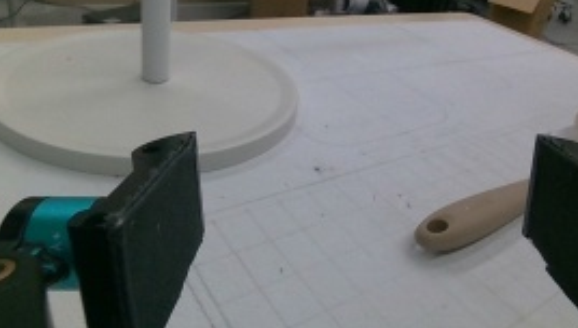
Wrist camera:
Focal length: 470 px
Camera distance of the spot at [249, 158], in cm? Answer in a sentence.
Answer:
The depth of the spot at [249, 158] is 29.4 centimetres.
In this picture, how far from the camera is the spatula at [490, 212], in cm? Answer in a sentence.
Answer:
The image puts the spatula at [490, 212] at a depth of 25.4 centimetres.
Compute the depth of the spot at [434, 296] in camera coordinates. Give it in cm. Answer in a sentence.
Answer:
In camera coordinates, the spot at [434, 296] has a depth of 21.8 centimetres.
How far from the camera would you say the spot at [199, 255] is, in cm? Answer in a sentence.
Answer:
The distance between the camera and the spot at [199, 255] comes out to 22.2 centimetres.
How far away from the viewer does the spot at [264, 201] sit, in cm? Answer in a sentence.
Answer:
The spot at [264, 201] is at a depth of 26.1 centimetres.
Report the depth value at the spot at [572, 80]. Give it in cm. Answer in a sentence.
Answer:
The camera sees the spot at [572, 80] at a depth of 52.0 centimetres.
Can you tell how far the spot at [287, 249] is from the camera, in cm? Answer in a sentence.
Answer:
Seen from the camera, the spot at [287, 249] lies at a depth of 23.3 centimetres.
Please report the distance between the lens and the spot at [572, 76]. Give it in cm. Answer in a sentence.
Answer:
The spot at [572, 76] has a depth from the camera of 53.6 centimetres.
